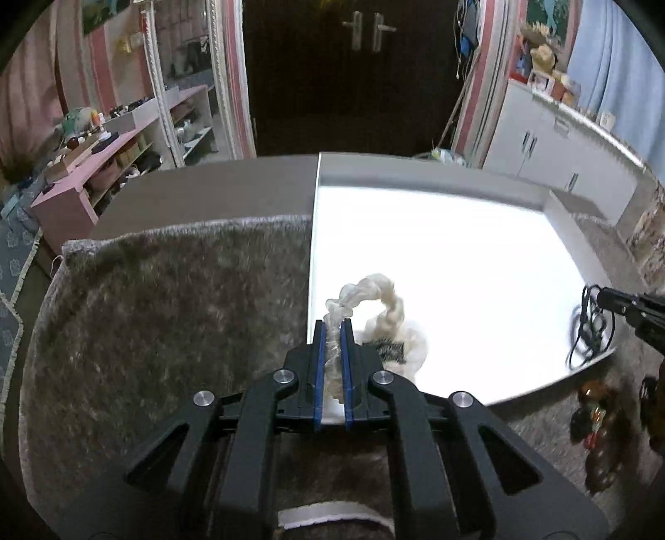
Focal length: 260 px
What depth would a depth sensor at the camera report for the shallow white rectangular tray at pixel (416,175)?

0.255 m.

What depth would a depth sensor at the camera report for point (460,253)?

0.220 m.

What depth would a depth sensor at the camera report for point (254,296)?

0.183 m.

